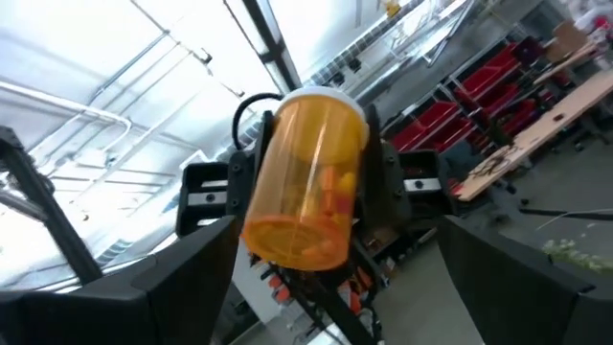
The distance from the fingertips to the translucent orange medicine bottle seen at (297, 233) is 1.4 cm.
